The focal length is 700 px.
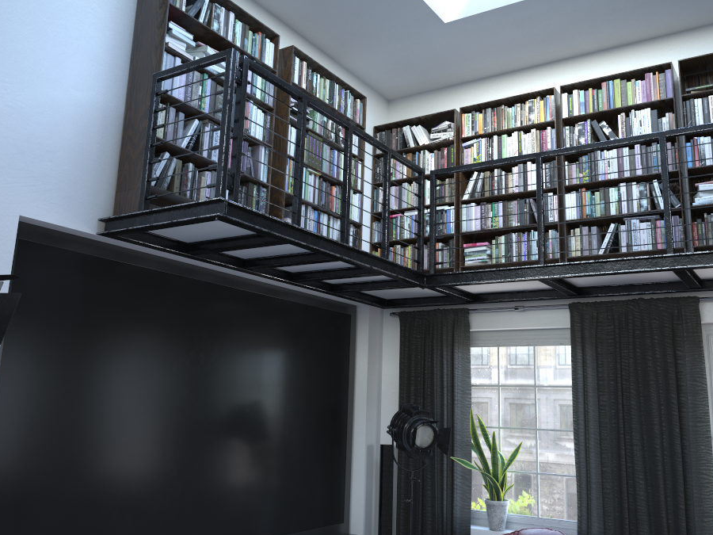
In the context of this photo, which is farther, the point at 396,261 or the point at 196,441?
the point at 396,261

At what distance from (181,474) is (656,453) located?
10.7 ft

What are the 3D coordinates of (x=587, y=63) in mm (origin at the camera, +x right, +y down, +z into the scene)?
(1972, -1745, 5921)

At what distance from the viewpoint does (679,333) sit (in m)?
5.10

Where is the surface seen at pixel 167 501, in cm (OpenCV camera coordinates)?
(-118, 145, 443)

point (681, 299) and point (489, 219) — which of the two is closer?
point (681, 299)

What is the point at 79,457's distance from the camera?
12.9 ft

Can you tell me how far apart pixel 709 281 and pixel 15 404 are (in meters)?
4.57

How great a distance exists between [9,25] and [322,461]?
3890 mm

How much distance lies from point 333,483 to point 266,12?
3853mm

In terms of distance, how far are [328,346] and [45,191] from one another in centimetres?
288

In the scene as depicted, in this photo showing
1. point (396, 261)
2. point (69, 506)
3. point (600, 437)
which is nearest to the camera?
point (69, 506)

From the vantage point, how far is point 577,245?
17.8 feet

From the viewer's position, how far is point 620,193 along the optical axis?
17.4ft

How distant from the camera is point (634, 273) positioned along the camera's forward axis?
195 inches

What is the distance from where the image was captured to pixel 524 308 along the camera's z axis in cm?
576

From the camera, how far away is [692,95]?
203 inches

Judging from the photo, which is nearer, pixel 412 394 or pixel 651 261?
pixel 651 261

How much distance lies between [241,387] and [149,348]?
886 mm

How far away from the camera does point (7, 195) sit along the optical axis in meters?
3.56

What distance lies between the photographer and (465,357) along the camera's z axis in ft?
19.5

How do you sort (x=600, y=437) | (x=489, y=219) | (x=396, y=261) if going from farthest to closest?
1. (x=396, y=261)
2. (x=489, y=219)
3. (x=600, y=437)

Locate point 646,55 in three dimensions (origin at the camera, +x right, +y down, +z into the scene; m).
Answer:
(2.37, -1.73, 5.65)
